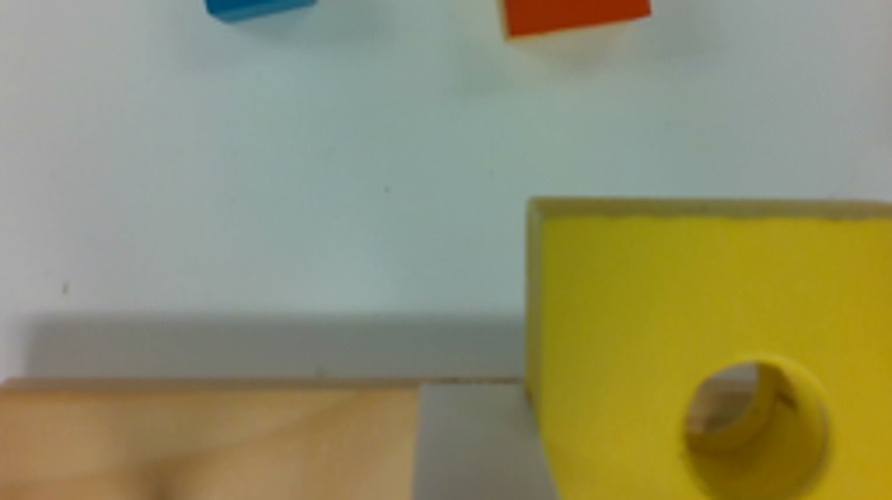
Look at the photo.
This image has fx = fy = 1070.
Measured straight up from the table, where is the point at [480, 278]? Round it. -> about 0.00 m
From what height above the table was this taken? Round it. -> about 0.33 m
